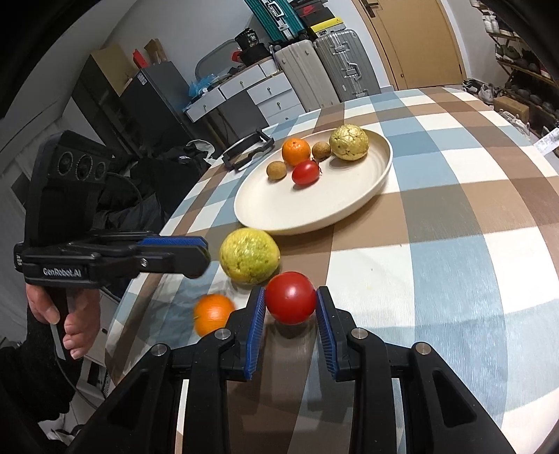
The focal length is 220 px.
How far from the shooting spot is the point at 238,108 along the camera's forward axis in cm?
201.3

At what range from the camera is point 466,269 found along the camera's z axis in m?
0.113

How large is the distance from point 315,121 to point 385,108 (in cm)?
16.6

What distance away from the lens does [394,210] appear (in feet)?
0.588

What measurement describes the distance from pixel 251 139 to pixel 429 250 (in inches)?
20.10

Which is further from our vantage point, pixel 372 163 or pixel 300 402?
pixel 372 163

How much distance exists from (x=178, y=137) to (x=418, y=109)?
2.314 m

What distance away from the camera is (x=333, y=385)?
11.1 centimetres

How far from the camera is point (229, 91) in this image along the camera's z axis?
1.590m

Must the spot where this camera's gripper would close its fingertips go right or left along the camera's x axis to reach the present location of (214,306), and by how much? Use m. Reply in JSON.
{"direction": "left", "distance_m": 0.058}

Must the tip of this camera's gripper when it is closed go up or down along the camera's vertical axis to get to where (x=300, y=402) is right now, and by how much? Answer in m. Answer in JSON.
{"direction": "down", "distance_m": 0.069}

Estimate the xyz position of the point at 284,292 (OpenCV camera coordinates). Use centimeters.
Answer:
(-0.2, 2.8, 11.7)

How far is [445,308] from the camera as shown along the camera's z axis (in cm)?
10.7

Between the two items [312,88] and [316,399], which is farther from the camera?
[312,88]

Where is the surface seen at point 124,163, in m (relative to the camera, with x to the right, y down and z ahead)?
(-0.735, -0.345, 0.696)

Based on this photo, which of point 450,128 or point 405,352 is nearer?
point 405,352

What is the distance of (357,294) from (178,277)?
0.246 metres

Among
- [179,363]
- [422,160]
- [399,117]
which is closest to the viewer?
[179,363]

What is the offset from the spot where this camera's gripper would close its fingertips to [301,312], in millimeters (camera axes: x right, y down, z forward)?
(6, 3, -14)

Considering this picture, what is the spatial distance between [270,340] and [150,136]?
2706mm

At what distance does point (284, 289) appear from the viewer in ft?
0.386

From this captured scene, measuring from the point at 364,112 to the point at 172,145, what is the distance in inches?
91.33

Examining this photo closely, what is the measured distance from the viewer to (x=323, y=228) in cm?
20.7

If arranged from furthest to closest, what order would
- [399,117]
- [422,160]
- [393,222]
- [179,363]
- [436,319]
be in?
[399,117], [422,160], [393,222], [436,319], [179,363]

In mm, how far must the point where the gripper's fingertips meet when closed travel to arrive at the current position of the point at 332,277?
51

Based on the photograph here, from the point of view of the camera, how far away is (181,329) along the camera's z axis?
0.205 m

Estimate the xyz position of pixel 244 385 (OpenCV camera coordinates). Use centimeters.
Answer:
(-3.4, 11.0, 13.4)
